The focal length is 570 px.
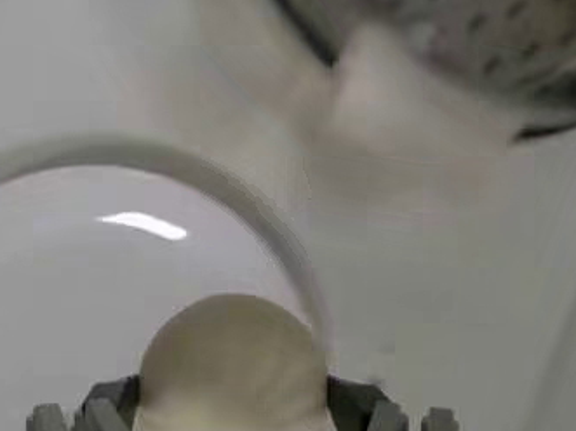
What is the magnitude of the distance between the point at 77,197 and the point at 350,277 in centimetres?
23.2

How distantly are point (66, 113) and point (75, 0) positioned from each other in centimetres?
8.1

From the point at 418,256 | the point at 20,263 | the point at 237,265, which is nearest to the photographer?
the point at 20,263

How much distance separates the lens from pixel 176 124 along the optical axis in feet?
1.421

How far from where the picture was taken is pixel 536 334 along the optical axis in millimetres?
551

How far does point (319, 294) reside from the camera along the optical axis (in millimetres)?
479

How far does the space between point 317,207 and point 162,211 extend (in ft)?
0.424

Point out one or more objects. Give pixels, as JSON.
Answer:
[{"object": "held baozi", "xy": [230, 369]}]

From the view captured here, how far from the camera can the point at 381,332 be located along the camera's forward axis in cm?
50.0

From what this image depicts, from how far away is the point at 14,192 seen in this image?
377 mm

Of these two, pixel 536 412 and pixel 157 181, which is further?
pixel 536 412

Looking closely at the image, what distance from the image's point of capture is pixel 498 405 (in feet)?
1.780

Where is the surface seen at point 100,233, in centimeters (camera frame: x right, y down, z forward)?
(-13.9, 1.3, 40.7)

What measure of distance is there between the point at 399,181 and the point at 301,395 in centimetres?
31.2

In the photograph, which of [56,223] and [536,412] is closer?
[56,223]

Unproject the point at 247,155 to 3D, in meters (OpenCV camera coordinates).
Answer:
(-0.033, -0.047, 0.454)

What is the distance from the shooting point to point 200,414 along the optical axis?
0.207 meters

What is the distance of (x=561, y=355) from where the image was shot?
0.523 meters
